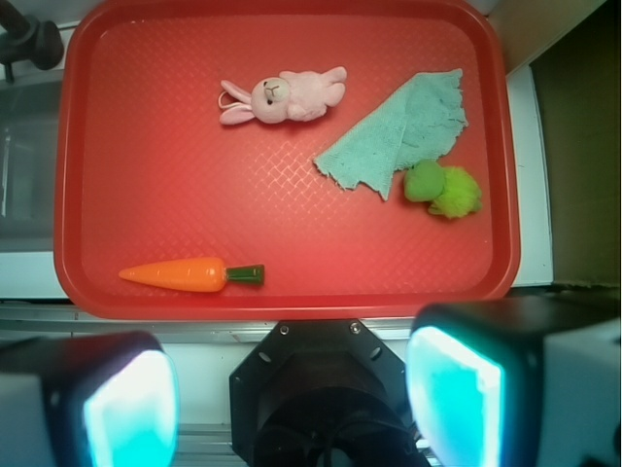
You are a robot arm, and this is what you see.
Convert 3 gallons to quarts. 12 quarts
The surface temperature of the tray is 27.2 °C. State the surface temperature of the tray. 27.2 °C
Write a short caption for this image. Small toys and a cloth on a red tray
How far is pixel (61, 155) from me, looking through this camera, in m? 0.273 meters
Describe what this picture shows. A red tray holds a pink plush bunny, a ragged teal cloth, two fuzzy green balls and an orange carrot, with a gripper at the bottom edge.
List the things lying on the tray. Pink bunny, teal cloth, fuzzy green balls, carrot
